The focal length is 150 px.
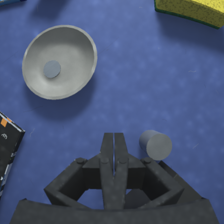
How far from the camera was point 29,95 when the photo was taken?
15.7 centimetres

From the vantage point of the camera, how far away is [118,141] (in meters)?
0.109

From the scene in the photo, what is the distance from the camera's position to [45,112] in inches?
6.19

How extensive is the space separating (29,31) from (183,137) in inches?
9.12

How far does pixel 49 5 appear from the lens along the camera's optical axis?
158mm

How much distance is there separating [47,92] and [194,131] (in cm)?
17.2

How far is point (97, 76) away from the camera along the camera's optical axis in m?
0.160

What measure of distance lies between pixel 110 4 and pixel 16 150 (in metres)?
0.216

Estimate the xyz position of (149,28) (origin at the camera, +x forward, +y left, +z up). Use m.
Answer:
(0.162, -0.046, 0.102)

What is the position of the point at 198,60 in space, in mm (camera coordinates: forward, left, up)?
(164, -110, 65)

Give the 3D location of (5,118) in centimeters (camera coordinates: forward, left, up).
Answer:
(15.3, 12.9, -0.8)

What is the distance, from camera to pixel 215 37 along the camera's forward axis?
166 mm

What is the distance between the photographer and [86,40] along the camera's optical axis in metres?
0.146

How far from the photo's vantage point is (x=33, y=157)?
156 millimetres

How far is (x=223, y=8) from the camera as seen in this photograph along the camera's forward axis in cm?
12.7
